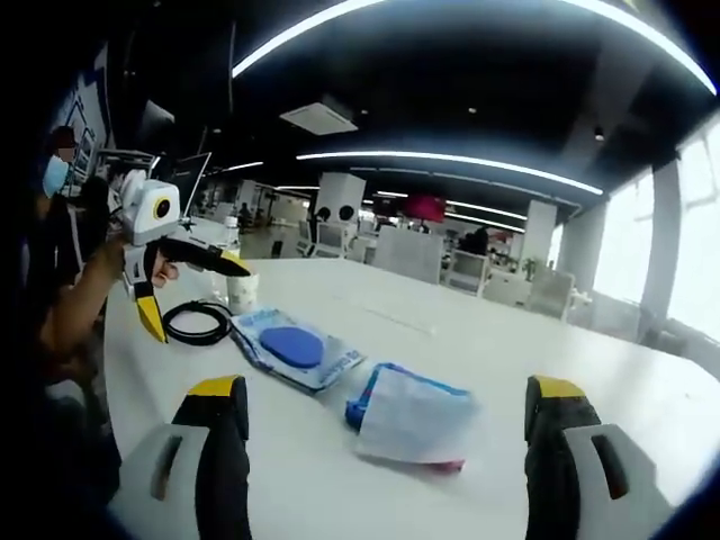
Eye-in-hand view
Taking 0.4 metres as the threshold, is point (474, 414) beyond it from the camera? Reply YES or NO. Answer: NO
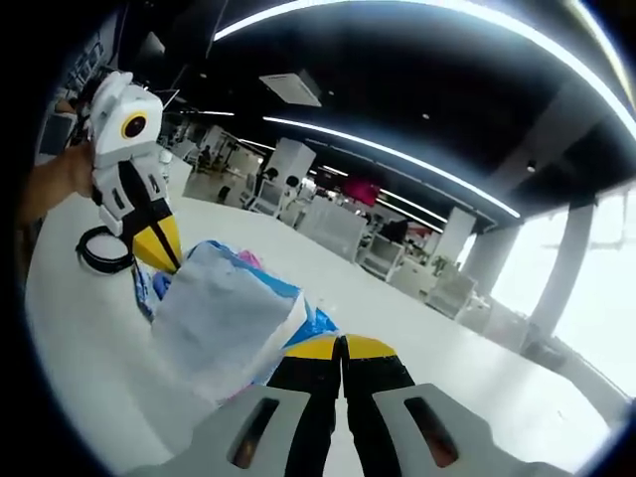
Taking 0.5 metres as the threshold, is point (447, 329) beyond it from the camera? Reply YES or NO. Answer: YES
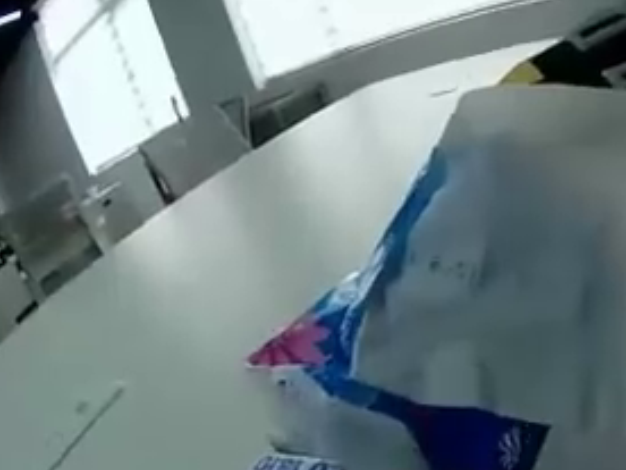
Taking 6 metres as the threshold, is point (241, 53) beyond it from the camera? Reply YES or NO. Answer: NO
